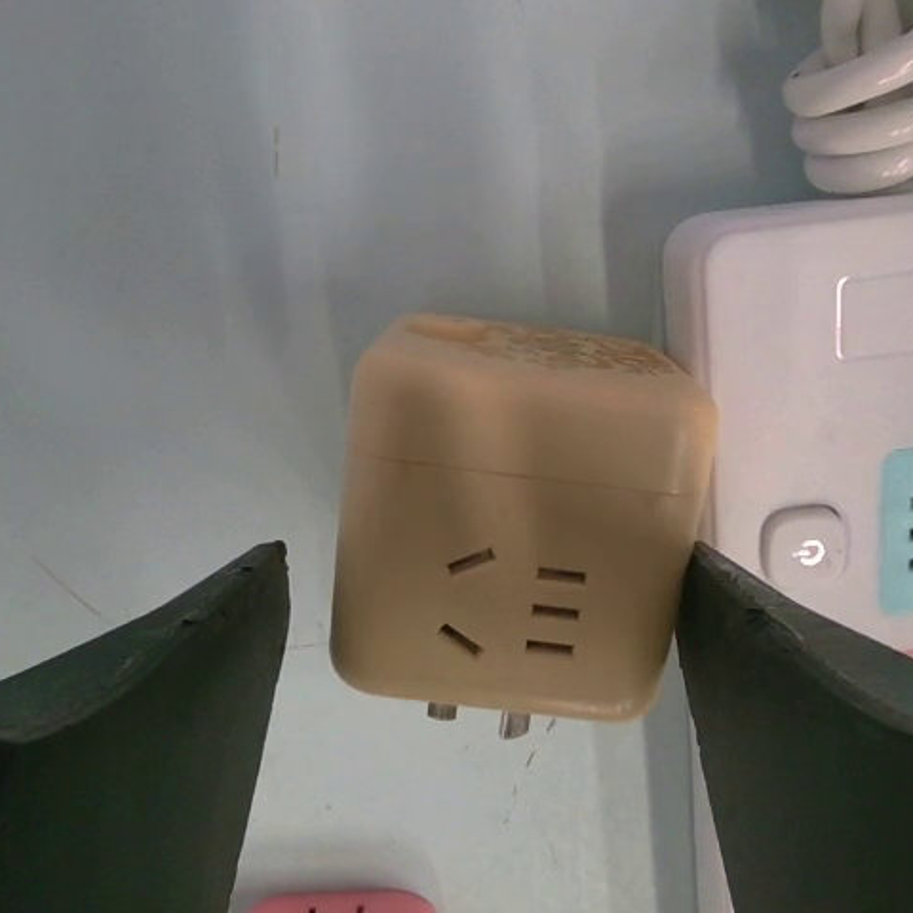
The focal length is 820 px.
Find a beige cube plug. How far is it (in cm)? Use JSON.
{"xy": [529, 432], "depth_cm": 12.2}
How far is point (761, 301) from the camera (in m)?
0.141
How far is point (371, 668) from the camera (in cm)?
13.3
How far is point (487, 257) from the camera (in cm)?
17.0
